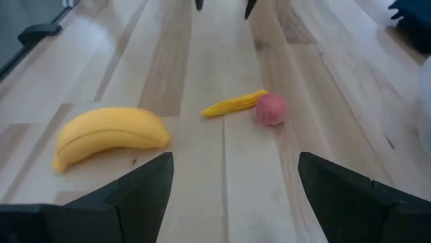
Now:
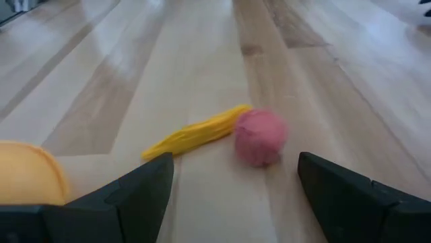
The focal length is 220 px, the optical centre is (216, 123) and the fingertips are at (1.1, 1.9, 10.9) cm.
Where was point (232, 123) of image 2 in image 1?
[255, 100]
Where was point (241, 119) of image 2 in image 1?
[261, 96]
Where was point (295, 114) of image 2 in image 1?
[291, 94]
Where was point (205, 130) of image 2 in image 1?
[238, 103]
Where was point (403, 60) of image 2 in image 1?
[368, 54]
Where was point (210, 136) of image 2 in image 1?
[241, 106]
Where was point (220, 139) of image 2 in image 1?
[247, 109]
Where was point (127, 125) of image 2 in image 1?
[186, 98]
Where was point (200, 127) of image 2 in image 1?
[235, 100]
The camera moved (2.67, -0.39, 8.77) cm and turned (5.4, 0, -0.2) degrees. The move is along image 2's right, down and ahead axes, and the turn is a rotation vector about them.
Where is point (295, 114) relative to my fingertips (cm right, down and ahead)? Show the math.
In image 1: (291, 94)
Lens distortion: small
With the camera's turn undone = (291, 94) rotated by (-5.4, 0, 0.2) degrees = (290, 115)
Disparity in x = 290 - 295 = -5 px, too small to triangulate
Depth by eye ≈ 14.2 cm
Right of the camera = (x - centre x) · depth / focal length = (295 - 216) · 14.2 / 220 = 5.1 cm
Down from the camera = (y - centre y) · depth / focal length = (114 - 123) · 14.2 / 220 = -0.6 cm
From the fingertips = (right, down, depth) - fingertips = (5.1, -0.6, 14.2) - (1.1, 1.9, 10.9) = (4.0, -2.5, 3.3) cm
Is that point where the fingertips would close? no
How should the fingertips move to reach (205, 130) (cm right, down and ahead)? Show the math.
In image 1: (238, 103)
Lens distortion: small
With the camera's turn undone = (238, 103) rotated by (-5.4, 0, 0.2) degrees = (238, 124)
Disparity in x = 238 - 205 = 33 px
Pixels from centre = 238 - 216 = 22 px
Depth = (focal length · move right - pixels from centre · move ahead) / disparity = (220 · 2.67 - 22 · 8.77) / 33 = (587.4 - 192.94) / 33 = 394.46 / 33 = 12.0 cm
Right of the camera = (x - centre x) · depth / focal length = (205 - 216) · 12.0 / 220 = -0.6 cm
Down from the camera = (y - centre y) · depth / focal length = (130 - 123) · 12.0 / 220 = 0.4 cm
From the fingertips = (right, down, depth) - fingertips = (-0.6, 0.4, 12.0) - (1.1, 1.9, 10.9) = (-1.7, -1.5, 1.1) cm
Is that point where the fingertips would close? maybe
